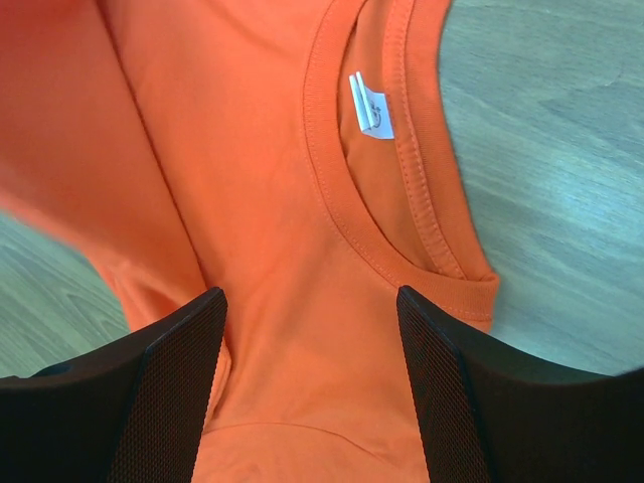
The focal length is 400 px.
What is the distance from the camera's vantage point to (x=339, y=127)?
0.742ft

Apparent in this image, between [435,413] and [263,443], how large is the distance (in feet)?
0.700

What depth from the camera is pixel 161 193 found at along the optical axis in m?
0.276

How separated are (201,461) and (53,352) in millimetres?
180

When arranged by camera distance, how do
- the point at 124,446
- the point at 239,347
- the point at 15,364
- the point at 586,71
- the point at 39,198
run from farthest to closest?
1. the point at 15,364
2. the point at 239,347
3. the point at 39,198
4. the point at 586,71
5. the point at 124,446

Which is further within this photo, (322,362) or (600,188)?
(322,362)

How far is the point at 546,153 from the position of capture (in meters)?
0.186

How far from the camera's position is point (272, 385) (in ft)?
0.879

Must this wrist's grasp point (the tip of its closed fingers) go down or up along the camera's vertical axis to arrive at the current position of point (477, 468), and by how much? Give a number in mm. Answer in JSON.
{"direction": "down", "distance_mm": 23}

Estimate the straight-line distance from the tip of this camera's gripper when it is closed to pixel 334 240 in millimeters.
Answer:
90

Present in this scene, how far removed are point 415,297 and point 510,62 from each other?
132 mm

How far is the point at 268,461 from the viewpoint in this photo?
27.9cm

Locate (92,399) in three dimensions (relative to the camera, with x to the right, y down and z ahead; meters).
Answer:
(-0.039, 0.026, 0.067)

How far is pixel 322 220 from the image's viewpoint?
0.777 ft

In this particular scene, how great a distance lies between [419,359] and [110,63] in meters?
0.288

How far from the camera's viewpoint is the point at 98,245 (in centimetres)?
24.7

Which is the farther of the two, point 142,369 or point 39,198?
point 39,198

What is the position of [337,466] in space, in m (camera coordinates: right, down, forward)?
(0.009, 0.144, 0.256)

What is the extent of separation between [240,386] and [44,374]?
218mm

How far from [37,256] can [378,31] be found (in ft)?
1.138

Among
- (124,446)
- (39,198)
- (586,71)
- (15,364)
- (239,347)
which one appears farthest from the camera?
(15,364)

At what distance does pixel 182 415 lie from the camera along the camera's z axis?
10.7cm

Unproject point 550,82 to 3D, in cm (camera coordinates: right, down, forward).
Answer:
(10.5, -7.5, 18.2)

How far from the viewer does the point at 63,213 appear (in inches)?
9.39

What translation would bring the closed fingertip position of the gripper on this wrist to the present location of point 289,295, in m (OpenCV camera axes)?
(-0.017, 0.013, 0.104)

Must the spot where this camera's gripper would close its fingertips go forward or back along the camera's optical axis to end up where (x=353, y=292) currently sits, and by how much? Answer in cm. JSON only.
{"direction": "forward", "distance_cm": 8.5}

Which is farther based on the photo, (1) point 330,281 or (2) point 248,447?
(2) point 248,447
